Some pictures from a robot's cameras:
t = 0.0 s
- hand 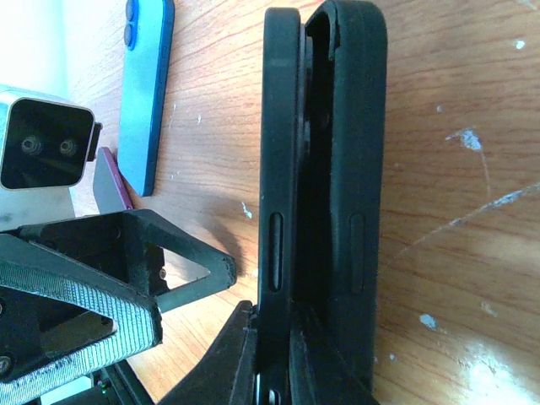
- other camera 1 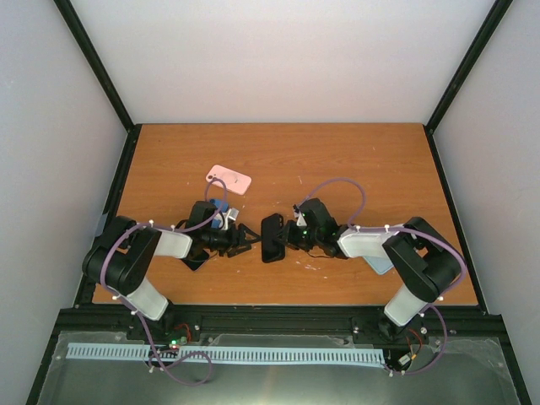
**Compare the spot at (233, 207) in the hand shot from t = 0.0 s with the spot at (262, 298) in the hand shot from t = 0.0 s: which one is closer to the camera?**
The spot at (262, 298) in the hand shot from t = 0.0 s.

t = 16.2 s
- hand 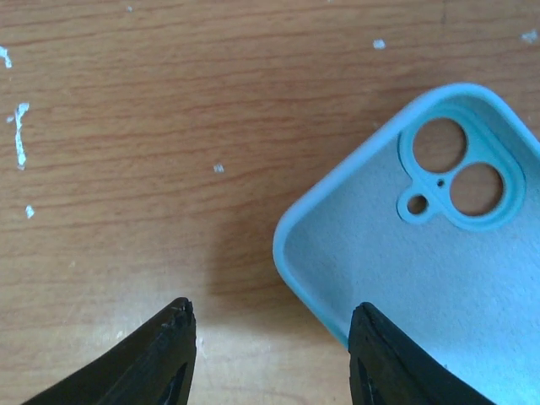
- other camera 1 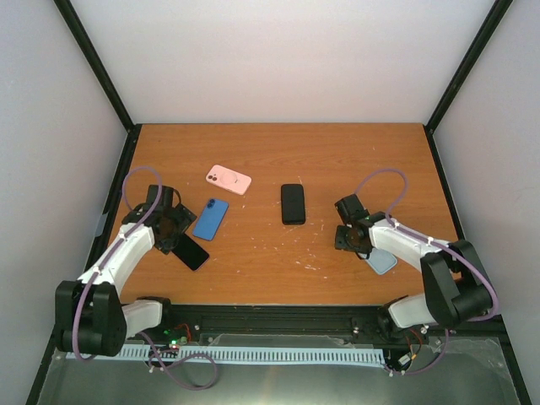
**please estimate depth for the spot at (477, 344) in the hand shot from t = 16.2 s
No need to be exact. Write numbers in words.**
Ten centimetres.

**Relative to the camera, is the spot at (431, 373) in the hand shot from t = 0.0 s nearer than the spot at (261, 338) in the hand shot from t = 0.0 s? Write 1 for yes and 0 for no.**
0

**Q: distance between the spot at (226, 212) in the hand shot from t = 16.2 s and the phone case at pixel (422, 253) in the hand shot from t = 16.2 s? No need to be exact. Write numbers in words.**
Six centimetres.

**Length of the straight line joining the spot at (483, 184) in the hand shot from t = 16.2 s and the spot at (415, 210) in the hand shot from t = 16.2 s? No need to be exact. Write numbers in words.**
Two centimetres.

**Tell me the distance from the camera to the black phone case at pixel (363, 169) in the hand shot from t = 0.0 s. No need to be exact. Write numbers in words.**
Seven centimetres.

